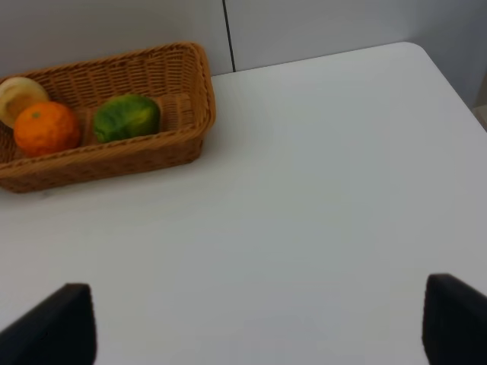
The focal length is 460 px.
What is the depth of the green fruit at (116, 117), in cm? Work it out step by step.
True size ≈ 7.6 cm
Edge pixels: (94, 122), (159, 110)
Size in the image = √((159 − 94)² + (122 − 110)²) = 66 px
Distance from the camera = focal length × true size ÷ size in the image = 460 × 7.6 ÷ 66 = 53.0 cm
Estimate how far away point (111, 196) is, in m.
0.54
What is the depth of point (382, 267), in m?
0.43
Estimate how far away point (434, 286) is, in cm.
11.1
